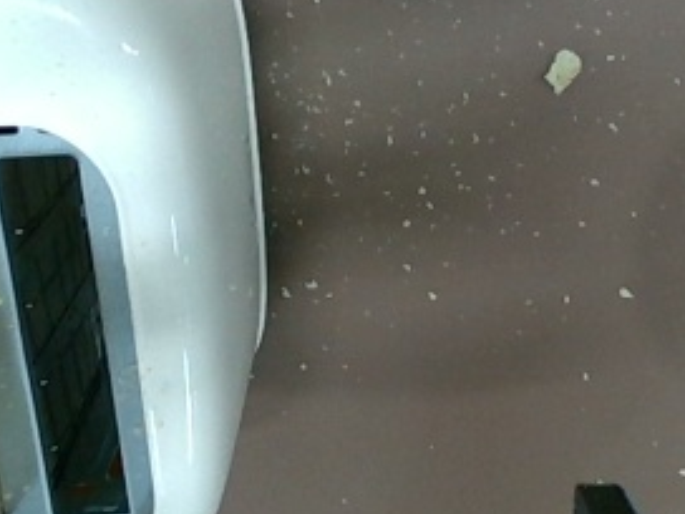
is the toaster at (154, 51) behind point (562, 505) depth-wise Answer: no
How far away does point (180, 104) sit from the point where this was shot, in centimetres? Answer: 28.4 centimetres
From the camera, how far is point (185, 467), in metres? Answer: 0.320 metres
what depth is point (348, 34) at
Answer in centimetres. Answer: 42.2 centimetres
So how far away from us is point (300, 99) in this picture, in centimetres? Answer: 43.5 centimetres
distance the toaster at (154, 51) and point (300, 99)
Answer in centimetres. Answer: 16.3 centimetres
